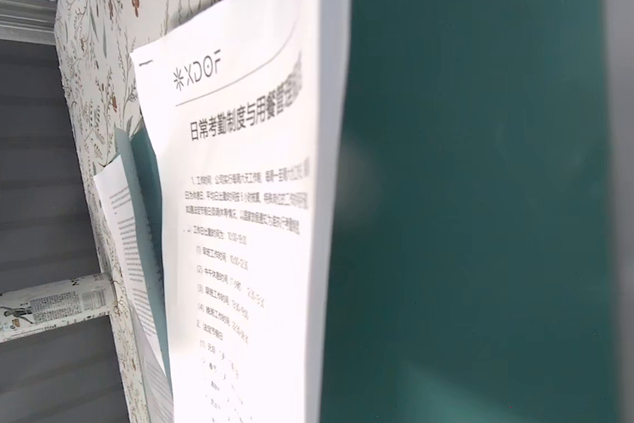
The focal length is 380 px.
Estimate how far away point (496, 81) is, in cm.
8.5
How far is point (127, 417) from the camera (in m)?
0.673
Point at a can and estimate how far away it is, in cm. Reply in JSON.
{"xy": [30, 310], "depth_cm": 46.8}
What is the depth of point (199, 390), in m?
0.208
